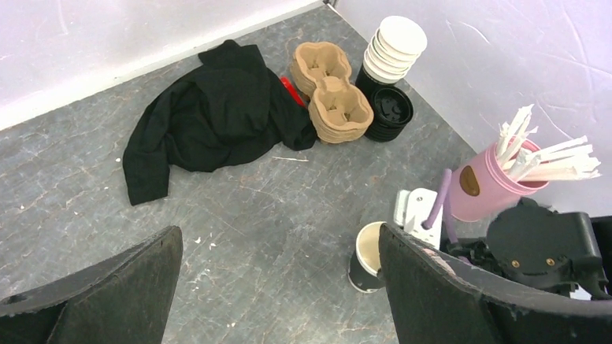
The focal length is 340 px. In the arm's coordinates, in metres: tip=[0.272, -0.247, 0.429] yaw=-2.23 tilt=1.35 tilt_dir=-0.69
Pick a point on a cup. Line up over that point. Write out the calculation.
Cup: at (365, 259)
Where the gripper would land: (235, 325)
Offset right in the image ≈ 0.169 m
Offset up in the image ≈ 0.077 m
Image right, in the arm's axes = (cos(yaw), sin(yaw)) = (cos(-2.23), sin(-2.23)) = (-0.612, -0.790)
Image up, in the arm's axes = (-sin(yaw), cos(yaw)) = (0.790, -0.612)
Move = offset right × image right + offset up × image up = 0.169 × (-0.612, -0.790) + 0.077 × (0.790, -0.612) = (-0.043, -0.181) m
New position = tip + move = (0.272, -0.247) + (-0.043, -0.181) = (0.229, -0.428) m
Distance to move = √((-0.043)² + (-0.181)²) = 0.186 m
Lined up to begin with (within 0.02 m)? 0.186 ≥ 0.02, so no
